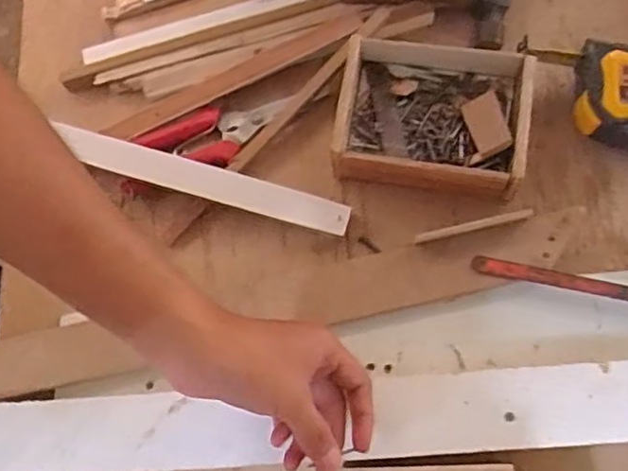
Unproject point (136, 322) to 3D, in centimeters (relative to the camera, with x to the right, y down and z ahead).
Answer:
(-10.1, 4.9, 37.8)

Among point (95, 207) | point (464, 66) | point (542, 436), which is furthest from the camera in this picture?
point (464, 66)

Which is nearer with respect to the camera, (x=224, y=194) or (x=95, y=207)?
(x=95, y=207)

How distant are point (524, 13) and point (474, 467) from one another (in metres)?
0.38

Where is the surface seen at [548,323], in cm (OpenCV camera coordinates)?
(17.2, 6.5, 47.7)

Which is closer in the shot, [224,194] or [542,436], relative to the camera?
[542,436]

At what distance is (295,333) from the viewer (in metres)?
0.40

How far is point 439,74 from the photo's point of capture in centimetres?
54.0

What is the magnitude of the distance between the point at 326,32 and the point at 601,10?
24.1cm

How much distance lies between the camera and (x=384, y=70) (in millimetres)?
545

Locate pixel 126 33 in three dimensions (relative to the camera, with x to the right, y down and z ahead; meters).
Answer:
(-0.167, -0.180, 0.594)

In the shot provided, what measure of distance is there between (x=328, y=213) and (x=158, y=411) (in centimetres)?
19.1

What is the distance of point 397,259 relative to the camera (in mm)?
493

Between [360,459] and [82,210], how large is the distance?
0.24m

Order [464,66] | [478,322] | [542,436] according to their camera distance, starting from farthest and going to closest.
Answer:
[464,66] > [478,322] > [542,436]

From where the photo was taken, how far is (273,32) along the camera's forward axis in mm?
567

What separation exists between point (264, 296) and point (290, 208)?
0.237 ft

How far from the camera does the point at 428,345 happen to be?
0.48 meters

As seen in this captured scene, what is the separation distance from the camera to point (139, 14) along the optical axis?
59.5 centimetres

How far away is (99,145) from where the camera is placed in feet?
1.70

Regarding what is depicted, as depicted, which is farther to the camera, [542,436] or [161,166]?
[161,166]

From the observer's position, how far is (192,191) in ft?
1.70

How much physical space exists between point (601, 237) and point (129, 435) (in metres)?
0.38
